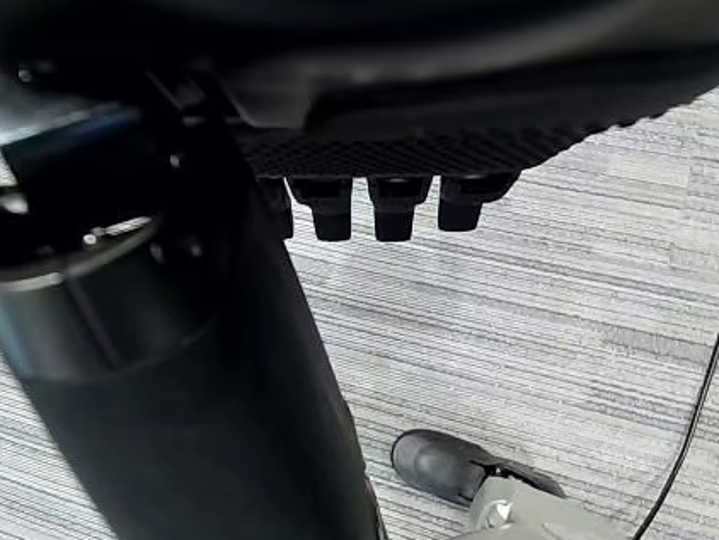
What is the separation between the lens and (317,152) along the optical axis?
0.072 metres

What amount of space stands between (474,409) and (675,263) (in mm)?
282

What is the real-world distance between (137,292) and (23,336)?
1.2 cm

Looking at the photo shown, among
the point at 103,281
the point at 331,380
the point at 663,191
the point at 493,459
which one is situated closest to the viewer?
the point at 103,281

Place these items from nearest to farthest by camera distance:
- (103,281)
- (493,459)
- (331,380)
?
(103,281)
(331,380)
(493,459)

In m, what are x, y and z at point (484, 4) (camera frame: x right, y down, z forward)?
(0.011, -0.023, 0.049)

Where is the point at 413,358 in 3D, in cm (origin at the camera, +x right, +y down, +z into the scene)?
(6.4, 10.7, 60.9)

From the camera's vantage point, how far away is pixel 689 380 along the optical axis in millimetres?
556

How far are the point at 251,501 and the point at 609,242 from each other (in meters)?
0.627

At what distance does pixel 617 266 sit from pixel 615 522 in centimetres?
28.7

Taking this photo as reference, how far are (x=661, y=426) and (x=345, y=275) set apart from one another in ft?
1.322

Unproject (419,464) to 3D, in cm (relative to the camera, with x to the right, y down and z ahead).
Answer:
(6.6, 21.4, 54.2)

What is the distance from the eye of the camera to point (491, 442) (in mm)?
570

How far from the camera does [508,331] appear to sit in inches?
23.56

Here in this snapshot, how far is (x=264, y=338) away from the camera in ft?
0.197

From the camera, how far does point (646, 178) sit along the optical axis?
62.1 centimetres

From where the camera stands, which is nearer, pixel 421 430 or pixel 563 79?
pixel 563 79

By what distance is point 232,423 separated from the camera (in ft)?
0.192

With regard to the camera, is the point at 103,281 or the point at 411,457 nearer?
the point at 103,281

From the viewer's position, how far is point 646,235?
1.978 feet

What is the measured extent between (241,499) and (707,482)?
642 millimetres

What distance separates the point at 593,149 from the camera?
25.23 inches
